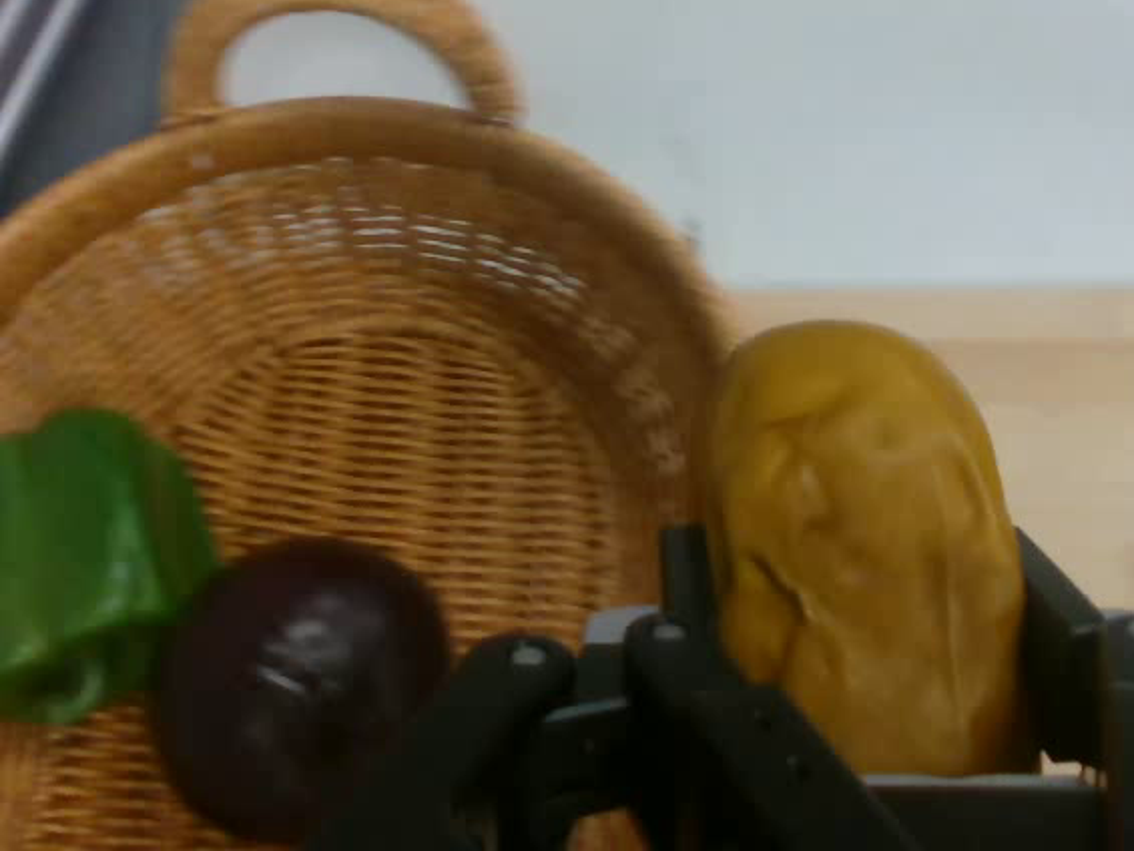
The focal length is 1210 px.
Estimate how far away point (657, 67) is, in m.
0.470
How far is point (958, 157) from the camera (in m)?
0.444
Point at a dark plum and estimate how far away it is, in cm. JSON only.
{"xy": [292, 679], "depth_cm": 30.8}
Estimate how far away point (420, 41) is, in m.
0.349
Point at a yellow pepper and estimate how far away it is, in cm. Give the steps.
Location: (870, 542)
Endpoints: (719, 564), (1015, 536)
Span in pixels = √((1015 - 719)² + (564 - 536)²) = 297 px
True span ≈ 3.8 cm
Depth = focal length × true span / span in pixels = 1210 × 3.8 / 297 = 15.5 cm
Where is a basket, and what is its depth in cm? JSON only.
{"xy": [402, 348], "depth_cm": 41.9}
